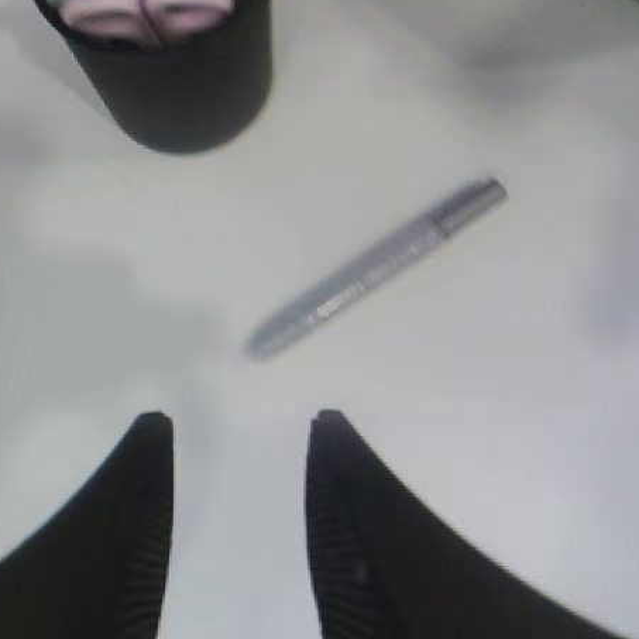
The fingertips would draw level with the silver glitter glue pen after a forward move of 18.2 centimetres.
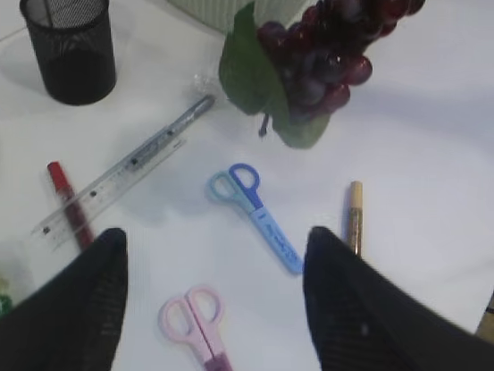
The fingertips would draw level with the pink scissors @ column 196, row 321 after a forward move of 18.2 centimetres.
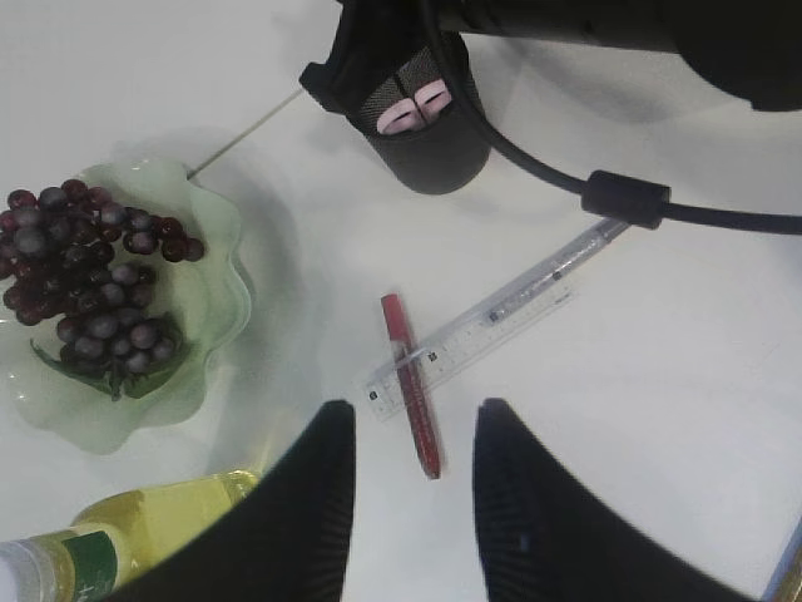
The fingertips would draw level with the red pen after a forward move of 27.2 centimetres.
